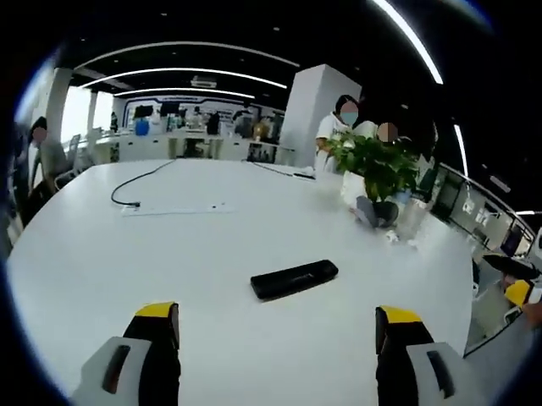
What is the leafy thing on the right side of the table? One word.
Plant
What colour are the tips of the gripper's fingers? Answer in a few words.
Yellow on top
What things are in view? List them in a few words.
White table, black object, plant, cable, people, gripper fingers, ceiling lights
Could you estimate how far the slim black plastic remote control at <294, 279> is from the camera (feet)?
around 0.8 ft
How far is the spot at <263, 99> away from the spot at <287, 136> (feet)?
around 8.1 ft
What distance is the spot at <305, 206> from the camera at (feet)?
around 1.8 ft
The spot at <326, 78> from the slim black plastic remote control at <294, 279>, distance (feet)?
around 10.8 ft
